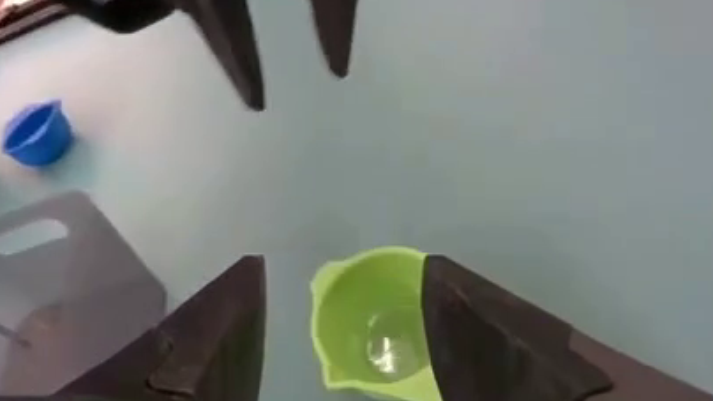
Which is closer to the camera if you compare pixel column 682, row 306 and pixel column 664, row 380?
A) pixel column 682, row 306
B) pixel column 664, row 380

B

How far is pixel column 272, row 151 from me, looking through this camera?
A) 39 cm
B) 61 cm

A

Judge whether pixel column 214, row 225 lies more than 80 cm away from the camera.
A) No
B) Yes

A

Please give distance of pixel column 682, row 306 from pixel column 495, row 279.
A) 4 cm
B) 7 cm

B

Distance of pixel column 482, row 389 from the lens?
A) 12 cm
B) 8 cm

B

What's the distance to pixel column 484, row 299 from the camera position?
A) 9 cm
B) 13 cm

A

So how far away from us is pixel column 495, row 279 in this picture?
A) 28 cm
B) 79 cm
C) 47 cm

A

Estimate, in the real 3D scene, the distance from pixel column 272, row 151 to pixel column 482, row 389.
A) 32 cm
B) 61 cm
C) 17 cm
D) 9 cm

A

